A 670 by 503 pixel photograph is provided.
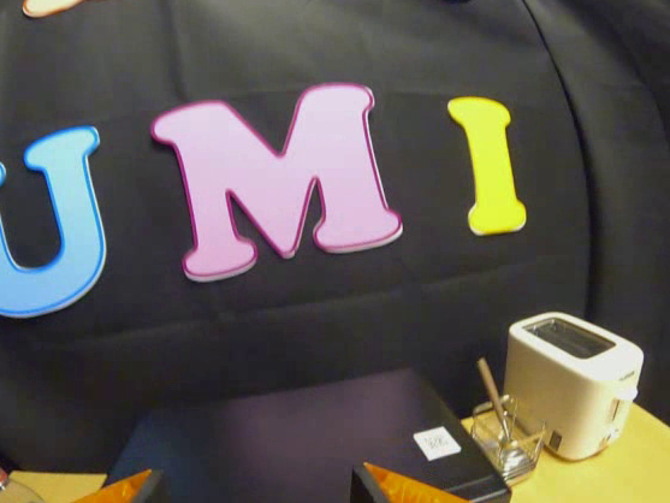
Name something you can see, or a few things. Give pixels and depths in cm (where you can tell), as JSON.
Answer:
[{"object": "clear bottle", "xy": [7, 497]}, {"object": "dark toaster oven", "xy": [295, 449]}, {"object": "white toaster", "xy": [574, 385], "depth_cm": 40.2}, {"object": "small glass dish", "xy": [510, 443]}]

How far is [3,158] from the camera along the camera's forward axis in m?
0.444

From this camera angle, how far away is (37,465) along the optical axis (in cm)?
48.8

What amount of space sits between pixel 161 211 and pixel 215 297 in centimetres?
17.1

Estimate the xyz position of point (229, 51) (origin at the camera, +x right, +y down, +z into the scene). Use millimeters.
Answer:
(-149, -384, 537)

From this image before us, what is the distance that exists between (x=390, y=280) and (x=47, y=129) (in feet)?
2.066

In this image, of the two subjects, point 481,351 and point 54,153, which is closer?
point 54,153

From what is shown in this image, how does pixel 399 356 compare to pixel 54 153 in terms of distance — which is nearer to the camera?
pixel 54 153

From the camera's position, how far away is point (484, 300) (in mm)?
681

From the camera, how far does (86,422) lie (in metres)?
0.513

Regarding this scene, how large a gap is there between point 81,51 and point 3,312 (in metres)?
0.537

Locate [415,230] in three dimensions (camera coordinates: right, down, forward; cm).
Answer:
(13.3, -4.2, 63.0)

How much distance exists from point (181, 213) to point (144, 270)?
0.111m

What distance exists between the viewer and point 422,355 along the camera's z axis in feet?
2.168

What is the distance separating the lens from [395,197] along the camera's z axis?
61.9cm

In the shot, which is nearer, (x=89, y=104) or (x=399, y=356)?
(x=89, y=104)

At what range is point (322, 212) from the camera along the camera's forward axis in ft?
1.925

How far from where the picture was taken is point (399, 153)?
24.47 inches
